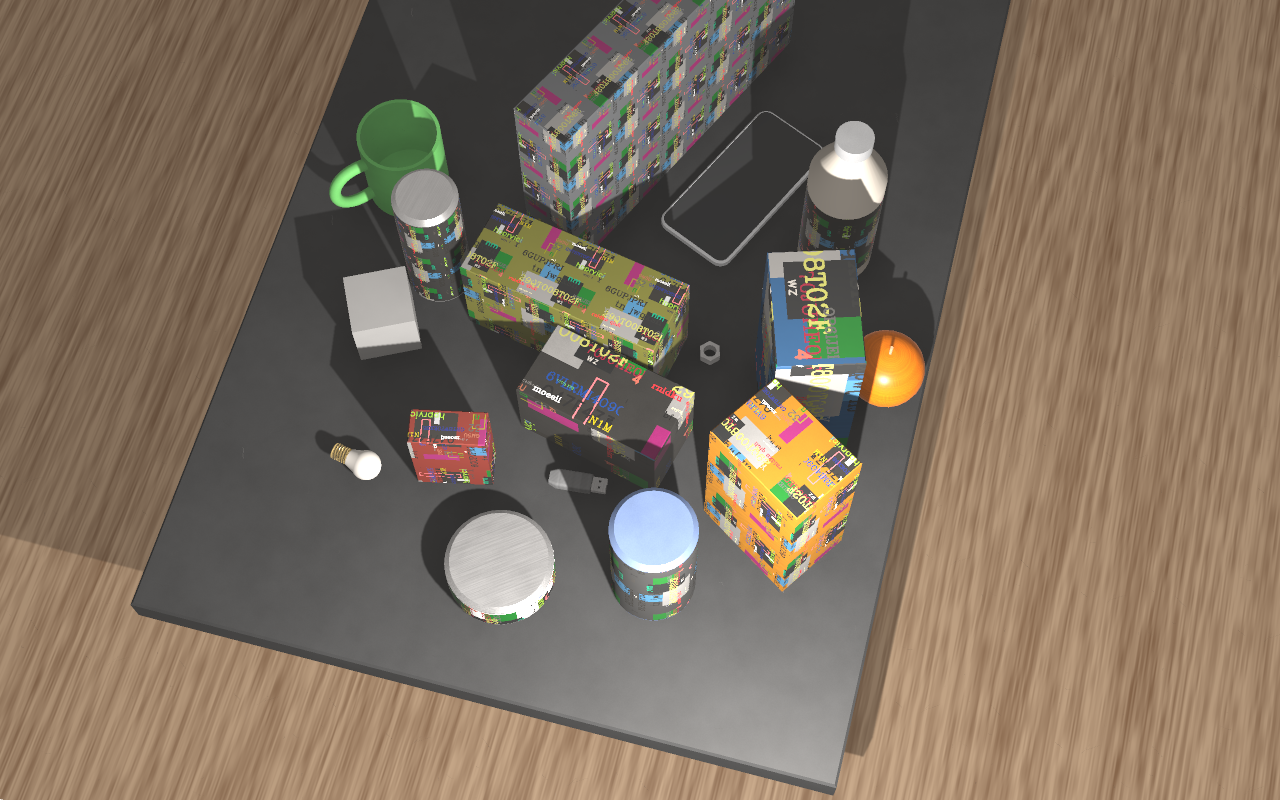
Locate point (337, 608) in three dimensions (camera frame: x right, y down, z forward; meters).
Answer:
(-0.237, 0.163, 1.446)

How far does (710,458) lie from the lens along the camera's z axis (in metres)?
1.37

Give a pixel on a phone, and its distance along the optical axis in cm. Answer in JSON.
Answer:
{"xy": [741, 188], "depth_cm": 159.1}

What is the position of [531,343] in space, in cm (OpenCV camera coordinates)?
(-9.0, -4.7, 152.9)

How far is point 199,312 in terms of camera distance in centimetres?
242.3

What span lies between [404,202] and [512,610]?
32.8cm

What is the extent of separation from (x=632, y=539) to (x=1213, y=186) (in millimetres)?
1446

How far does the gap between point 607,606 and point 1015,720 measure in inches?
35.85

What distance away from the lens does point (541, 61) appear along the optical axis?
1.66 m

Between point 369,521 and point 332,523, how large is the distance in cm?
3.0

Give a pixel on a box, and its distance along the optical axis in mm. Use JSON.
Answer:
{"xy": [572, 291], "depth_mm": 1453}

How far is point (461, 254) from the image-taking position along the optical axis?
1505 mm

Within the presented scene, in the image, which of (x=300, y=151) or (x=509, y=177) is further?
(x=300, y=151)

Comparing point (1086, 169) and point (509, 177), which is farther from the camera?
point (1086, 169)

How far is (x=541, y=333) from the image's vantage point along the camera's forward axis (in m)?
1.50

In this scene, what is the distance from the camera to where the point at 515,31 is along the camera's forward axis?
166.9 centimetres

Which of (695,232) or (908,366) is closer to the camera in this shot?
(908,366)

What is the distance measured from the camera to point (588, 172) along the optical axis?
1.46 meters

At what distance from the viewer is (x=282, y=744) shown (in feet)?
7.17
